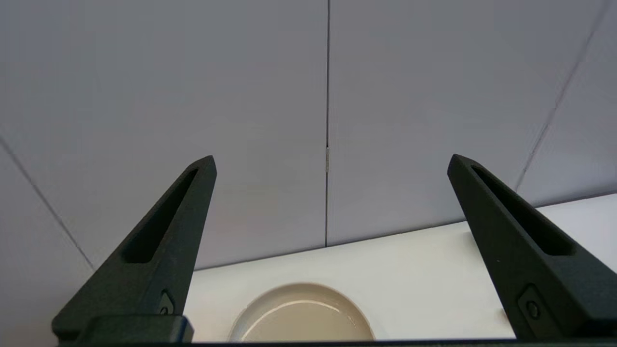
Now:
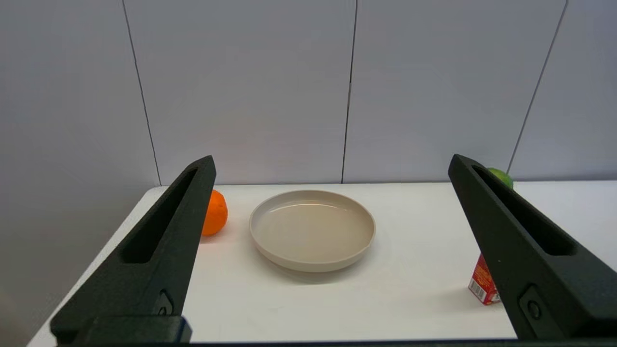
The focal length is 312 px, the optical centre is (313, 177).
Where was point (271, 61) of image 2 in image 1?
[218, 146]
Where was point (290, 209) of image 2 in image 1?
[271, 313]
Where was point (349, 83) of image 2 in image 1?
[324, 154]
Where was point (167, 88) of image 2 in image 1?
[83, 196]
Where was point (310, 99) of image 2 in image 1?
[277, 177]
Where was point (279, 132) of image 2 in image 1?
[244, 215]
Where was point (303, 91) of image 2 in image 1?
[267, 171]
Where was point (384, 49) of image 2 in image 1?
[366, 112]
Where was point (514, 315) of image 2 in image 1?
on the gripper
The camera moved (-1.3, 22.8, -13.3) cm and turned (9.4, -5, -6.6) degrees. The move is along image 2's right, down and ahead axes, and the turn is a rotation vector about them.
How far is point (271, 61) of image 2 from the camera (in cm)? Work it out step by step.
Match in image 1: (218, 146)
Lens distortion: small
With the camera's turn undone = (218, 146) rotated by (-9.4, 5, 6.6) degrees = (249, 188)
Shift in y = 188 - 61 = 127 px
Pixels from centre = 188 - 177 = 11 px
Depth = (focal length * move down - pixels from centre * move ahead) / shift = (312 * 22.8 - 11 * (-13.3)) / 127 = (7113.6 - (-146.3)) / 127 = 7259.9 / 127 = 57.2 cm
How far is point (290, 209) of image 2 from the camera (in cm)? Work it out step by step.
Match in image 1: (271, 313)
Lens distortion: small
With the camera's turn undone = (271, 313) rotated by (-9.4, 5, 6.6) degrees = (276, 372)
Shift in y = 372 - 209 = 163 px
Pixels from centre = 372 - 177 = 195 px
Depth = (focal length * move down - pixels from centre * move ahead) / shift = (312 * 22.8 - 195 * (-13.3)) / 163 = (7113.6 - (-2593.5)) / 163 = 9707.1 / 163 = 59.6 cm
